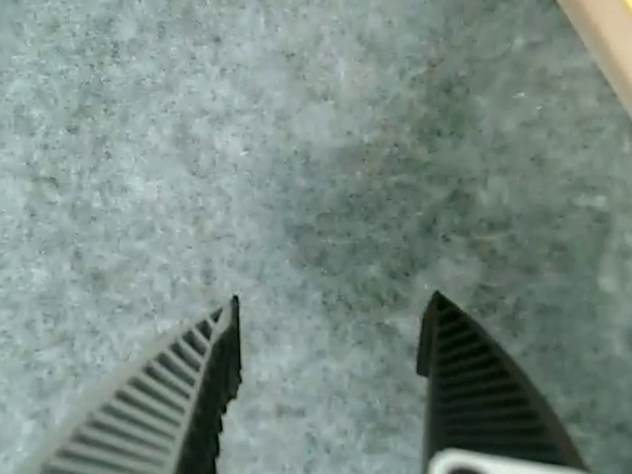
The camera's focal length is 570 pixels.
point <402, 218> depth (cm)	14.3
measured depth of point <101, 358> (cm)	14.9
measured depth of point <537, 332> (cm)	14.1
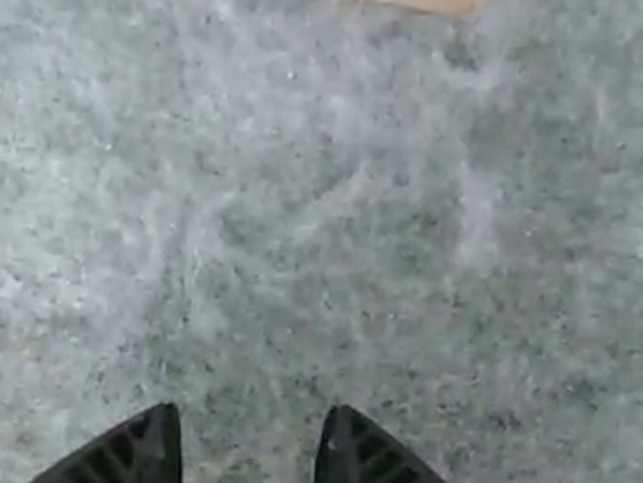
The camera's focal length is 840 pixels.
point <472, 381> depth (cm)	15.3
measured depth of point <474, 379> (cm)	15.3
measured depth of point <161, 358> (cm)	14.5
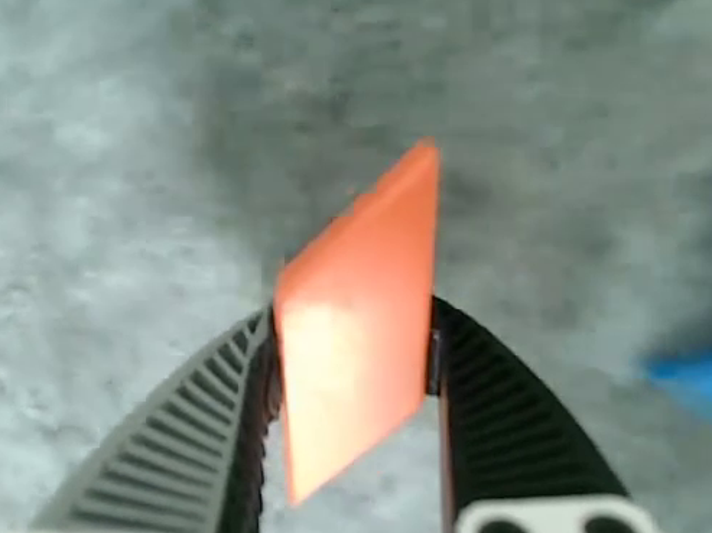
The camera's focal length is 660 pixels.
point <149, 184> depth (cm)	11.7
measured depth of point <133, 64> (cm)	10.6
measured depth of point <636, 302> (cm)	13.9
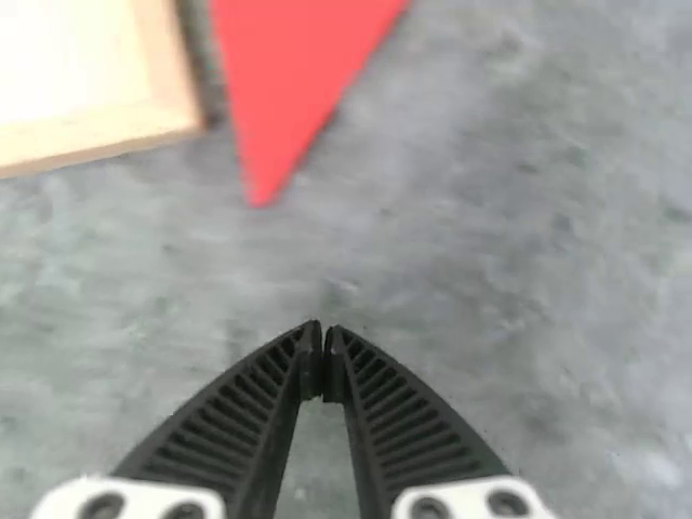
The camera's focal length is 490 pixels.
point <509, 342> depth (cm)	14.0
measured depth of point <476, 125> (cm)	14.5
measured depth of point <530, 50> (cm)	14.8
